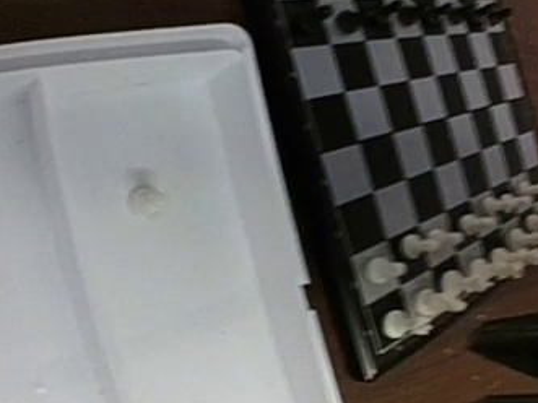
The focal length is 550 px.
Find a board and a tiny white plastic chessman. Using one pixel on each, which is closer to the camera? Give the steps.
Board: at (407, 129), depth ≈ 37.0 cm
Tiny white plastic chessman: at (381, 270), depth ≈ 32.9 cm
Comparison: 32.9 < 37.0
Closer: tiny white plastic chessman
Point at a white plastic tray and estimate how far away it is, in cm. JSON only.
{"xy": [60, 368], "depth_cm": 21.5}
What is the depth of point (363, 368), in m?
0.32
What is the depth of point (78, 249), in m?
0.23
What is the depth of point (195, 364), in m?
0.26
